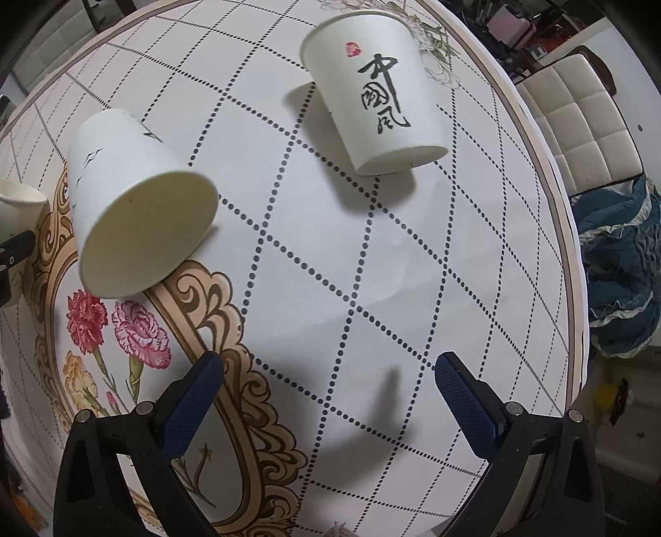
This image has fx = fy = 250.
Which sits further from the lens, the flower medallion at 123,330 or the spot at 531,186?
the spot at 531,186
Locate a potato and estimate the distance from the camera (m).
potato not visible
